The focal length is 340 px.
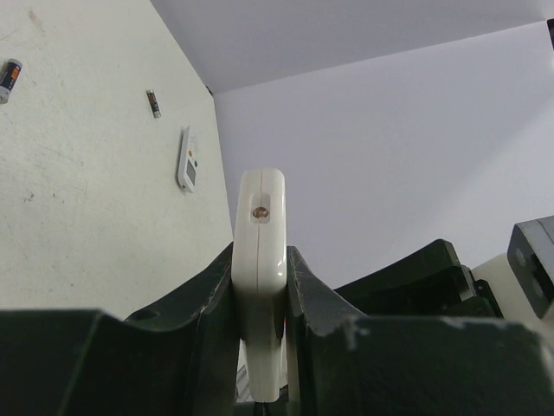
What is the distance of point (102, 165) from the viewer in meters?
0.38

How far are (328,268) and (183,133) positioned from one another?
482 millimetres

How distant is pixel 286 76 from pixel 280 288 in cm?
96.6

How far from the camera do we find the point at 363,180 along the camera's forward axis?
89.9 cm

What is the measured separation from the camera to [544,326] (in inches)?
6.85

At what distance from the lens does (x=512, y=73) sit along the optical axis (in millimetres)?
893

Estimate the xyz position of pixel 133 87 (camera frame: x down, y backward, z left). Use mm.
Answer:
(-179, -488, 204)

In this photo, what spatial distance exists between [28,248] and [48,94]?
0.15m

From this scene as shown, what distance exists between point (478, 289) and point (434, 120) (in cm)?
80.7

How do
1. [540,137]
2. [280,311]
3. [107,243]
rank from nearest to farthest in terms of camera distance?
1. [280,311]
2. [107,243]
3. [540,137]

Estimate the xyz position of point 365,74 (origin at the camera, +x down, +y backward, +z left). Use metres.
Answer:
(-0.386, -0.951, -0.254)

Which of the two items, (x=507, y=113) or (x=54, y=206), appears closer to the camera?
(x=54, y=206)

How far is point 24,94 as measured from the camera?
0.28 metres

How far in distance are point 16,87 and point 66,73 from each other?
3.00 inches

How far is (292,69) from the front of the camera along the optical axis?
94.8cm

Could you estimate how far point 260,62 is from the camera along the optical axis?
0.90 m

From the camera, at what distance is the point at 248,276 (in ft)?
0.33

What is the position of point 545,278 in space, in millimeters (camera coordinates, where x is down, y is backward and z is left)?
(32, -163, -131)

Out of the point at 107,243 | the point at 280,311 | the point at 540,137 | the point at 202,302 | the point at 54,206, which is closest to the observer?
the point at 202,302

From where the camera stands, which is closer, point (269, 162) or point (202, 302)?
point (202, 302)

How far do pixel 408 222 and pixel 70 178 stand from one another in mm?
765

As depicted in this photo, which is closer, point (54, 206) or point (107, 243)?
point (54, 206)

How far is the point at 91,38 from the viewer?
1.312 feet
